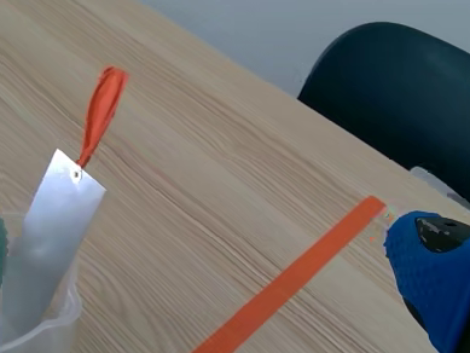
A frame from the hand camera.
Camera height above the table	0.318 metres
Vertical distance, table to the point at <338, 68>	0.016 metres
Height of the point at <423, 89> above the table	0.037 metres
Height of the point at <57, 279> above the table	0.076 metres
